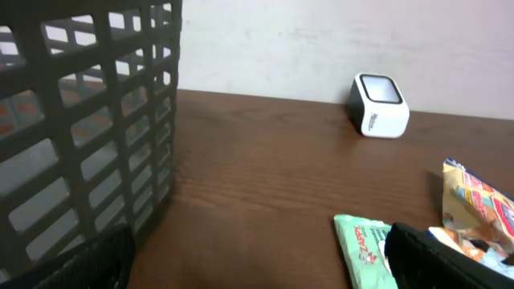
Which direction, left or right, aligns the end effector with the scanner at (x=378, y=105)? Right.
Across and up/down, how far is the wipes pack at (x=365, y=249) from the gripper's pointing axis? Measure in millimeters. 107 millimeters to the right, 134 millimeters down.
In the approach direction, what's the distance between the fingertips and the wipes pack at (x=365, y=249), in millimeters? About 115 millimeters.
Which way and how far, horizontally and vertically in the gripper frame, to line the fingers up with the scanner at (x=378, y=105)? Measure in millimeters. 215 millimeters to the right, 69 millimeters down.
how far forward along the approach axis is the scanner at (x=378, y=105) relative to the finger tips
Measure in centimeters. About 38.1 centimeters.
